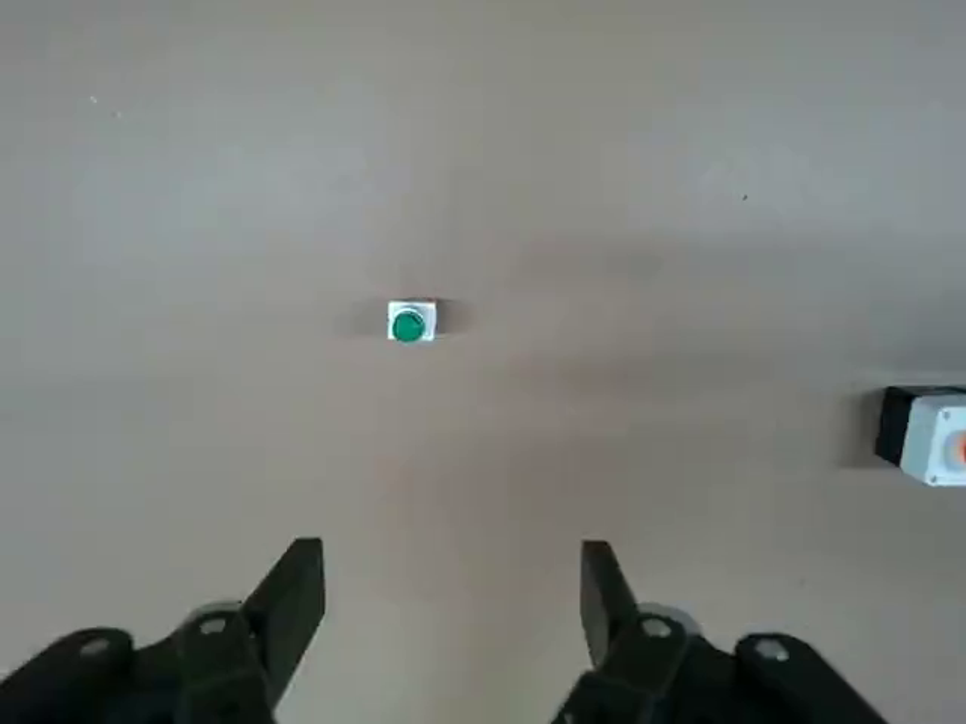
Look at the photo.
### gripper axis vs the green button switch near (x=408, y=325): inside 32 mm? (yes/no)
No.

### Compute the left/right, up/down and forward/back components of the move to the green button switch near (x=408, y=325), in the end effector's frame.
Left 55 mm; up 48 mm; forward 295 mm.

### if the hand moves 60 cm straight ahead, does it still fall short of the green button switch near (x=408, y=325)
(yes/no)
No.

